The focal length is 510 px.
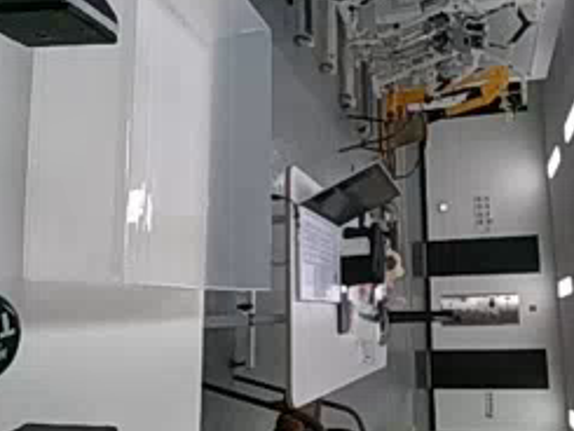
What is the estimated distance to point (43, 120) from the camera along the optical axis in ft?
1.36

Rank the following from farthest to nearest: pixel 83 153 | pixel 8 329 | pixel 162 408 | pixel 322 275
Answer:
pixel 322 275
pixel 162 408
pixel 83 153
pixel 8 329

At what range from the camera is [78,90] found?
1.324ft

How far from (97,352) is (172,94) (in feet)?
0.96

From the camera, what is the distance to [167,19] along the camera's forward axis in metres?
0.60

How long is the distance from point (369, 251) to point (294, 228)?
44.0 centimetres

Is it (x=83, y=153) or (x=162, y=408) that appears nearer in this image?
(x=83, y=153)

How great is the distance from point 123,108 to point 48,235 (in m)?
0.11

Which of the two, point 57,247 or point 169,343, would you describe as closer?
point 57,247

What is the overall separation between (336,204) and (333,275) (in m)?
0.24

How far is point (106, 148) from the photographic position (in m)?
0.38

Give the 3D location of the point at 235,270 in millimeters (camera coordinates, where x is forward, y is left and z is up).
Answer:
(622, 59, -66)

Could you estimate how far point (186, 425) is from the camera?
0.58 m

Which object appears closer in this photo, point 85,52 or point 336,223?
point 85,52

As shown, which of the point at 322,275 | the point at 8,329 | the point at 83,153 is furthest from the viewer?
the point at 322,275

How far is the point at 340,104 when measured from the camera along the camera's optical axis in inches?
176.81

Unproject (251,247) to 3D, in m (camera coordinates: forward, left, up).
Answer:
(0.619, 0.039, -0.038)

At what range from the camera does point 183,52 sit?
2.082 ft

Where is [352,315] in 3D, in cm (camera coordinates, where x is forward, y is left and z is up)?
(165.4, -21.8, -32.8)

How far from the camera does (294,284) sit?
121.8 cm

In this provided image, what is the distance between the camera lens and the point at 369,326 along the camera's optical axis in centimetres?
186.5

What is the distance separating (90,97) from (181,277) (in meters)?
0.26

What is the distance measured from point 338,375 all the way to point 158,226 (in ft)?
3.62
